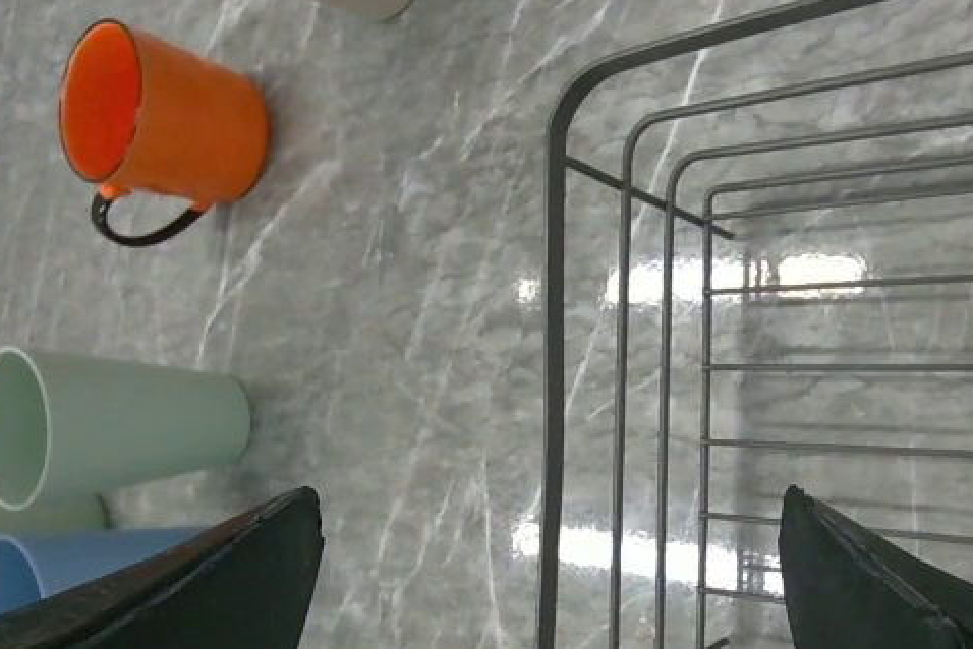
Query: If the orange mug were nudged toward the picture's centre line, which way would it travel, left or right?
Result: right
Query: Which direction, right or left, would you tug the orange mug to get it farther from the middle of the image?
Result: left
